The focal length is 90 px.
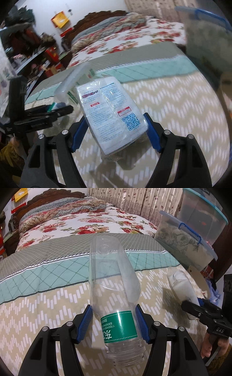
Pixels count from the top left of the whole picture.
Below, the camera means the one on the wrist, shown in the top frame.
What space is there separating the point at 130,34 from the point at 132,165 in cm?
104.8

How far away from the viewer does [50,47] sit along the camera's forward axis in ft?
4.899

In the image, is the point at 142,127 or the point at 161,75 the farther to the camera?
the point at 161,75

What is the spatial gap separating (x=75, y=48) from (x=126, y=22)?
2.892 feet

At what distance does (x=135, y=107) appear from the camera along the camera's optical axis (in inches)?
3.79

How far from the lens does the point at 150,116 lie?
137mm

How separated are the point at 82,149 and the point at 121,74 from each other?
0.207 m

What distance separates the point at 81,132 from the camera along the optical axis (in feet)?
0.263

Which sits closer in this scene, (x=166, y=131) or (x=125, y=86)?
(x=166, y=131)

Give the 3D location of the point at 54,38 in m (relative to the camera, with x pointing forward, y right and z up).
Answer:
(1.543, -1.533, 1.378)

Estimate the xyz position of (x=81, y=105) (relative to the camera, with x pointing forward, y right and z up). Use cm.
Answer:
(9.3, -3.8, -1.3)

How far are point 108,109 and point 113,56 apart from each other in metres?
0.320

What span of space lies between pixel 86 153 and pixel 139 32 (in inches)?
43.05

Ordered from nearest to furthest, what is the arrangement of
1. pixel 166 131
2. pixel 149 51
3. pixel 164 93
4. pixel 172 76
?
pixel 166 131
pixel 164 93
pixel 172 76
pixel 149 51

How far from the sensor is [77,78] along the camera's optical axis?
0.661 feet

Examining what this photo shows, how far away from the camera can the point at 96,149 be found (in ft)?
0.409

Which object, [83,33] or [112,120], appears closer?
[112,120]

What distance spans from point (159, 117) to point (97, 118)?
10.0 cm

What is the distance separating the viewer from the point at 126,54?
329 mm

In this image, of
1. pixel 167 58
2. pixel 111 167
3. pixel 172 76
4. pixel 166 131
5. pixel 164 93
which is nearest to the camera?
pixel 166 131

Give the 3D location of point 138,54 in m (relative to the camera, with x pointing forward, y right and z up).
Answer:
(0.301, 0.082, 0.143)

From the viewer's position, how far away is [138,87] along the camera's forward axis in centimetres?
19.0

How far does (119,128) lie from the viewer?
8.2 cm
